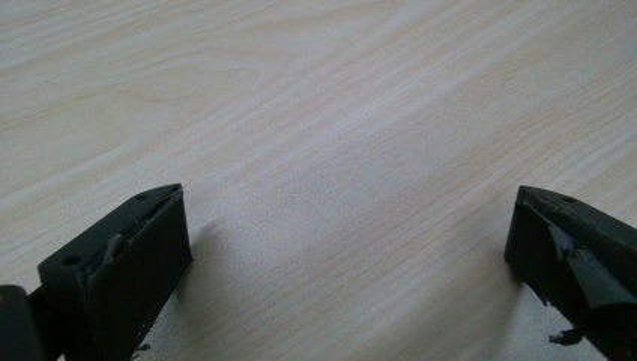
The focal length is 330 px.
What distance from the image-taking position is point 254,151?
0.119 meters

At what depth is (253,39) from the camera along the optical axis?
140 mm

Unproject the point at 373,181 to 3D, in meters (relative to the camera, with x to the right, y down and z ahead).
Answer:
(0.019, 0.000, 0.114)

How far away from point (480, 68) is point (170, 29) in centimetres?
13.3

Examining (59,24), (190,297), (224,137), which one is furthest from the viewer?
(59,24)

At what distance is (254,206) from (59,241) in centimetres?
6.5

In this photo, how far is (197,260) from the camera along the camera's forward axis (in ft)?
0.342

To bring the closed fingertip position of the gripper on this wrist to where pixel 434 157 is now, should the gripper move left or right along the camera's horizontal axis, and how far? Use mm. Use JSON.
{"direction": "right", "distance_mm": 32}

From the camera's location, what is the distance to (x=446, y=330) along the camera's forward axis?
9.6 centimetres

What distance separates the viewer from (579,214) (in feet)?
0.229

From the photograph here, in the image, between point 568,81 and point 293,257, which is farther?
point 568,81

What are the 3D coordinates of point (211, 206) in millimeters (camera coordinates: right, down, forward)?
(-37, 9, 111)

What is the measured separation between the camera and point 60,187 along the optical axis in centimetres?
11.4

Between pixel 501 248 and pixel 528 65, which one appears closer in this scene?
pixel 501 248

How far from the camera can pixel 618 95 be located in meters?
0.125

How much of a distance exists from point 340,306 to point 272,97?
8.1 cm

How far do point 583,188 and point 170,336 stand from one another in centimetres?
14.2

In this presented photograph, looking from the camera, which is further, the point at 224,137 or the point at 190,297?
the point at 224,137

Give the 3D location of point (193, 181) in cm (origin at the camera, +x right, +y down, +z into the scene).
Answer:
(-4.4, 0.0, 11.4)

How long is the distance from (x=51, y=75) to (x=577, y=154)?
207mm

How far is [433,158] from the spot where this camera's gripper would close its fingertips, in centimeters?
3.5

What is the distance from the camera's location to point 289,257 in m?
0.104

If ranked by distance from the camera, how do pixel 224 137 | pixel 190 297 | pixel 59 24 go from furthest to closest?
pixel 59 24
pixel 224 137
pixel 190 297

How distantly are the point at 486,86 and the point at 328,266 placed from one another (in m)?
0.094

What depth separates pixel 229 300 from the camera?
0.327 ft

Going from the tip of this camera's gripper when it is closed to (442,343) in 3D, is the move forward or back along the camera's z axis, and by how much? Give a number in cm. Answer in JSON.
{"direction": "back", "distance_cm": 1.9}

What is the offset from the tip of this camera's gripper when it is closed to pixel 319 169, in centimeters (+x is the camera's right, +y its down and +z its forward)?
(-0.9, -1.2, 0.2)
